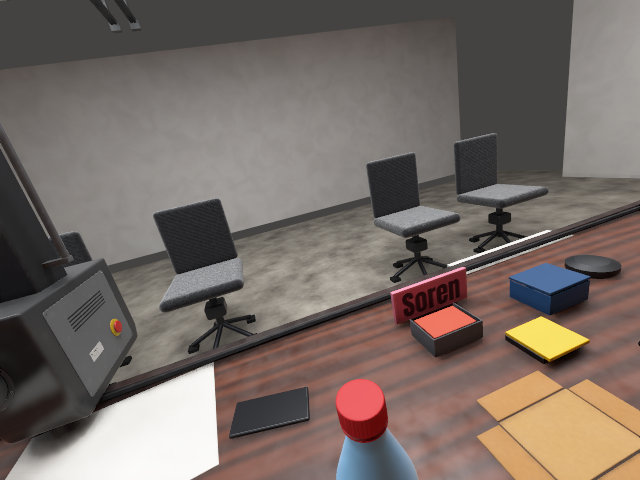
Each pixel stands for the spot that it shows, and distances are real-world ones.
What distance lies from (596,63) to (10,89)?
8401 mm

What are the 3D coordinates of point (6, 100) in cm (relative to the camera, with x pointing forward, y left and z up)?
(415.9, 472.4, 210.2)

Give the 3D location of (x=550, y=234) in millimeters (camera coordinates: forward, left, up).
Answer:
(968, -809, 19)

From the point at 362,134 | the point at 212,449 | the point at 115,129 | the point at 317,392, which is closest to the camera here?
the point at 212,449

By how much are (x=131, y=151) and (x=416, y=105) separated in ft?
18.63

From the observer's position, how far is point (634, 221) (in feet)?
3.19

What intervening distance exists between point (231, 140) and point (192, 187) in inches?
44.94

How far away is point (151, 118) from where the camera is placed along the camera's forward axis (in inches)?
186.02

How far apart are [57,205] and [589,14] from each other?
8.42 metres

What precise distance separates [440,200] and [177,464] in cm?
489.6

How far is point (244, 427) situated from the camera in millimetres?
506

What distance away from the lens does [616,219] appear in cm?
101.5

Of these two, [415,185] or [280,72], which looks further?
[280,72]

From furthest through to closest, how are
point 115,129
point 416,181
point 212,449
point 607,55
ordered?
point 115,129 → point 607,55 → point 416,181 → point 212,449

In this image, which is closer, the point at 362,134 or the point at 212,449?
the point at 212,449

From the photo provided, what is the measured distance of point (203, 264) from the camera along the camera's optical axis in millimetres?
2135

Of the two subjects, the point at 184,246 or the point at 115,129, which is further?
the point at 115,129

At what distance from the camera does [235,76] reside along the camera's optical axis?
4.93 metres

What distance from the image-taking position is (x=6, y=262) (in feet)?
1.82

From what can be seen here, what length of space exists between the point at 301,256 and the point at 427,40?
18.067 ft

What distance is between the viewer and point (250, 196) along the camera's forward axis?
5.50m

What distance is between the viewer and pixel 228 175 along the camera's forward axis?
5.29m

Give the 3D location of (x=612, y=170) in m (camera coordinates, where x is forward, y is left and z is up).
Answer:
(3.887, -4.119, 0.979)
